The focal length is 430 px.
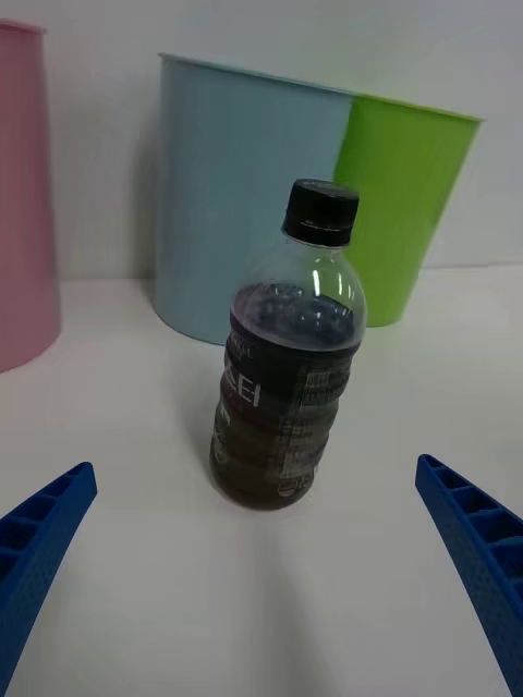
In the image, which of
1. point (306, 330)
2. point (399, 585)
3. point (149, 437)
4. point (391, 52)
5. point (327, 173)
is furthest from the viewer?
point (391, 52)

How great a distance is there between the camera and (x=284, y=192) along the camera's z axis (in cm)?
32.7

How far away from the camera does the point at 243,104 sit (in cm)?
29.0

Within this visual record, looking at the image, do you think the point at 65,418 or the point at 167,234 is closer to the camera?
the point at 65,418

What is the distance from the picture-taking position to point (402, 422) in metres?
0.352

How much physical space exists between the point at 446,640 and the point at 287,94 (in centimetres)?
33.2

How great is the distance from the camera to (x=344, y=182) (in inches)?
15.92

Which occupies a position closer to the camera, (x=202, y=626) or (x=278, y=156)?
(x=202, y=626)

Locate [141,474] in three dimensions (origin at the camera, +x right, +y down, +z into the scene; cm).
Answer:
(-7.4, 7.7, 26.7)

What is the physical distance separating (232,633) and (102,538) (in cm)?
8.3

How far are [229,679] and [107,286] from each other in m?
0.381

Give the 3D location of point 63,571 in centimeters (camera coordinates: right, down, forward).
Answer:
(-9.7, 10.9, 20.9)

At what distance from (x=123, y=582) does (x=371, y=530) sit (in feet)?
0.465

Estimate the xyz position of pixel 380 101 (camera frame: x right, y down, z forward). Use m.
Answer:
(0.103, -0.213, 0.363)

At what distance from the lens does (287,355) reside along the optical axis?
19.5 cm

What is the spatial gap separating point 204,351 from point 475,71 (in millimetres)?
482

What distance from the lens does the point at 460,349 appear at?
474 mm

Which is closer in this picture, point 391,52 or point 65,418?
point 65,418

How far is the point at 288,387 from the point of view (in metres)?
0.204

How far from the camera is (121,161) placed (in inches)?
16.39

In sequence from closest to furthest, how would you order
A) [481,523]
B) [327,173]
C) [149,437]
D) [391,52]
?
[481,523], [149,437], [327,173], [391,52]

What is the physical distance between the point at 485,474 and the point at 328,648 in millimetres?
184

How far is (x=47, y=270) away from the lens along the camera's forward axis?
0.330m
